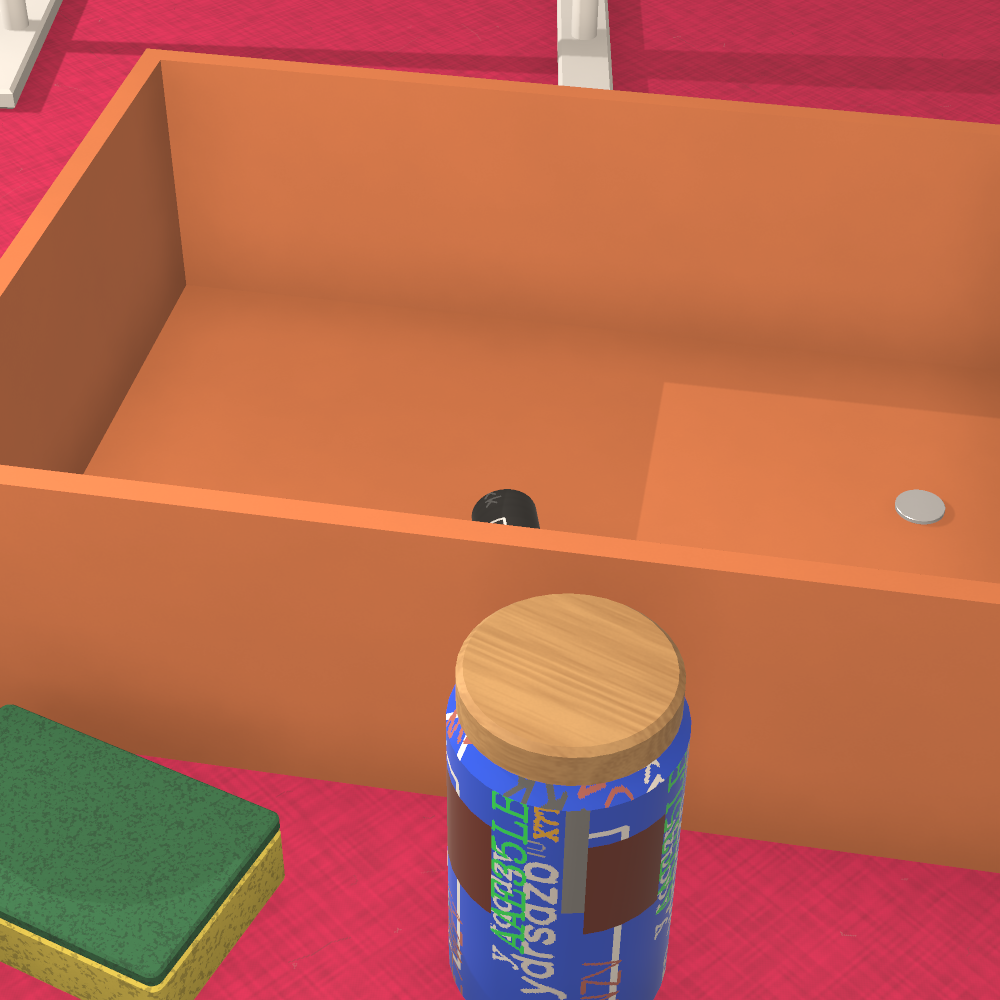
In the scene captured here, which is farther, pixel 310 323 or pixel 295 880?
pixel 310 323

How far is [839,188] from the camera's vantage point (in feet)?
2.655

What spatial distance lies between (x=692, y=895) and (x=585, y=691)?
14.4cm

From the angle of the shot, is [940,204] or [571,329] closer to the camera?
[940,204]

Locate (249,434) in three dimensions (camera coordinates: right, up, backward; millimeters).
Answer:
(-108, 28, -812)

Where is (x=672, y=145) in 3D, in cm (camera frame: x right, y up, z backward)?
(7.4, 15.2, -81.0)

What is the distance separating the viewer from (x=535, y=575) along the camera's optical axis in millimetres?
586

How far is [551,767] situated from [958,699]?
15.7 cm

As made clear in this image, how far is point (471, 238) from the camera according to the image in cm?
85.7

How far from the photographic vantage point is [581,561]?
1.900ft

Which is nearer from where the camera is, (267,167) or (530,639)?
(530,639)

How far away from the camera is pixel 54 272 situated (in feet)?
2.400

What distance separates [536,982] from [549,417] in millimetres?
320

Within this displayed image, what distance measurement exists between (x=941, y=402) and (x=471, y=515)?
0.727 feet

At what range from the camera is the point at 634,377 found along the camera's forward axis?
33.33 inches

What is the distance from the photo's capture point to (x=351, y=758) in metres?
0.655

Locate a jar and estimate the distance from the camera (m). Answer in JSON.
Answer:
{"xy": [564, 801], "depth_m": 0.507}

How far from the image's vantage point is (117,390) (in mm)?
820
